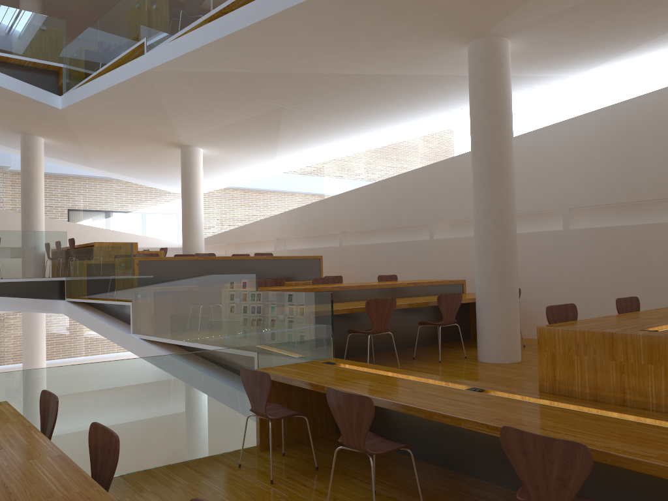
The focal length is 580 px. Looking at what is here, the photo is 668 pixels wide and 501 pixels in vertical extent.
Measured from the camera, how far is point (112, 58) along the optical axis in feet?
27.0

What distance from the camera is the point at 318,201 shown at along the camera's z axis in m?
11.1

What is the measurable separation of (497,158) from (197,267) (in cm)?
458

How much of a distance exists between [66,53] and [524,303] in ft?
27.1

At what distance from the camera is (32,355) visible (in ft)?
38.0

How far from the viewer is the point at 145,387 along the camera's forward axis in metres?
3.98

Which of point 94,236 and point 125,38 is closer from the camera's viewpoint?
point 125,38

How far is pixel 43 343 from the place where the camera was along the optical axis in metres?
11.8

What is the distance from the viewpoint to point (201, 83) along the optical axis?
304 inches

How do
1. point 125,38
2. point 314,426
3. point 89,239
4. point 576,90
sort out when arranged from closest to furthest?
point 314,426 → point 576,90 → point 125,38 → point 89,239

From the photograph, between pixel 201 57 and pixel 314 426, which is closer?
pixel 314 426

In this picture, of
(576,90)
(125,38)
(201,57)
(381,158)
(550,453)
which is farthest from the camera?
(381,158)

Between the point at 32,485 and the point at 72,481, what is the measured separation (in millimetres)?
131

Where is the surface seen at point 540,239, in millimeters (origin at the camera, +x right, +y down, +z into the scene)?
(2645, -138, 7412)

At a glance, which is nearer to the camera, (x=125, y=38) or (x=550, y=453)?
(x=550, y=453)

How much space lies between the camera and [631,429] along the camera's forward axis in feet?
8.42

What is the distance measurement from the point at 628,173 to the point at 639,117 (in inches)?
24.9

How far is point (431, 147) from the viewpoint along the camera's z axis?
9015 millimetres

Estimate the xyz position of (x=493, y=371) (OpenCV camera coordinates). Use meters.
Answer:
(1.46, 1.10, 5.28)

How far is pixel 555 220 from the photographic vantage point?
7484mm

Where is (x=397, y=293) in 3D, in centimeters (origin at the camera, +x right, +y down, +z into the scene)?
(76, 52, 690)

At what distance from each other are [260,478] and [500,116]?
407 centimetres

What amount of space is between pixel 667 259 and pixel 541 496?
16.2 ft
